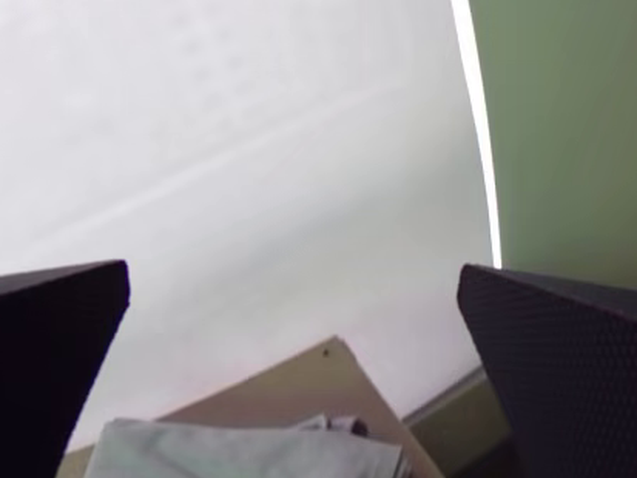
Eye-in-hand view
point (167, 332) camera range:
22.0 inches.
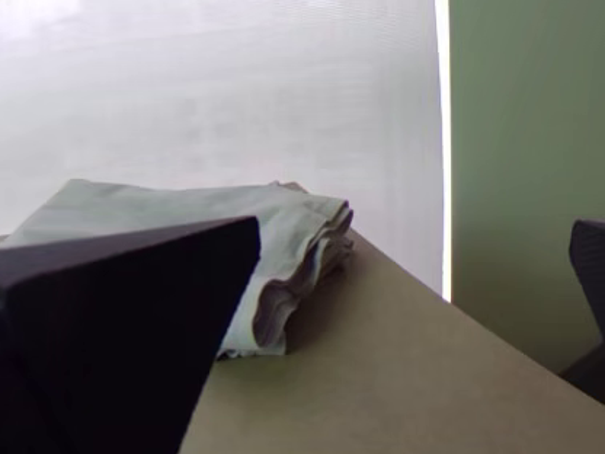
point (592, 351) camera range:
46.3 inches.
